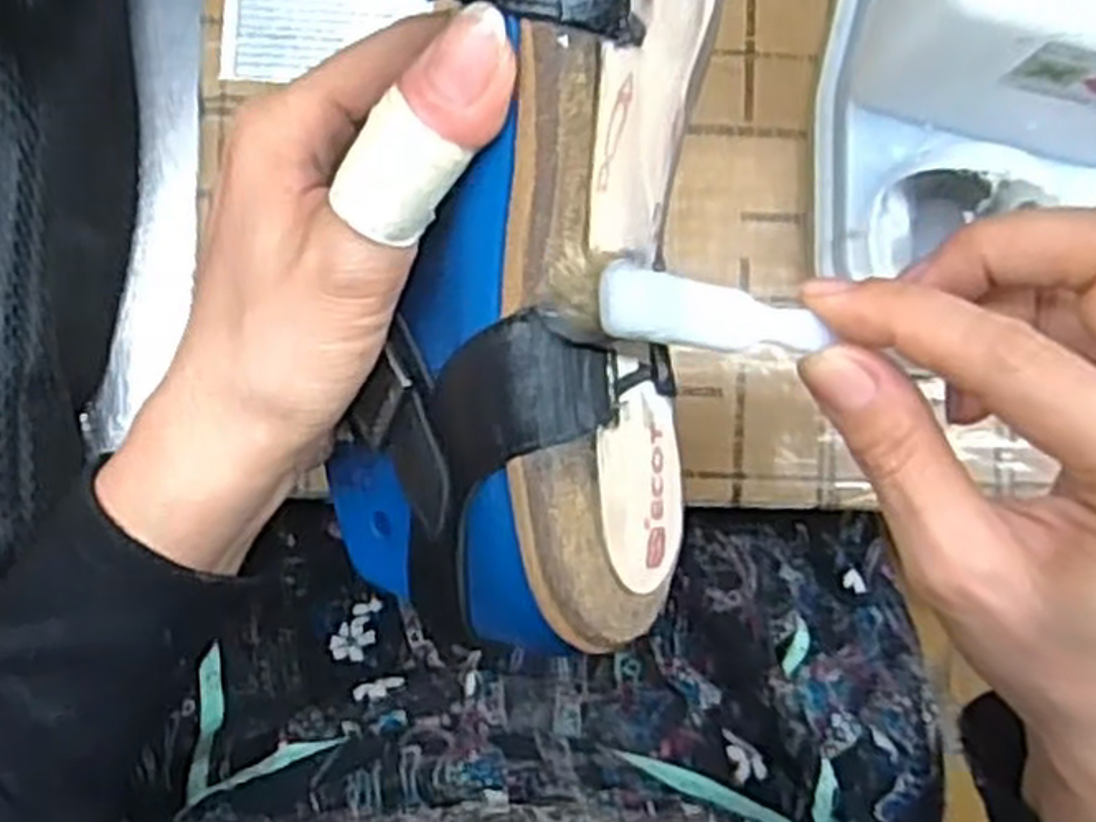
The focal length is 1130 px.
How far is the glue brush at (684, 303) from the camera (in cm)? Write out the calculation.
Edge pixels: (547, 285), (828, 346)
Physical size across the view ≈ 5.7 cm
Size in the image = √((828 - 547)² + (346 - 285)²) = 288 px
Distance from the camera = focal length · physical size / size in the image = 1130 · 5.7 / 288 = 22.4 cm
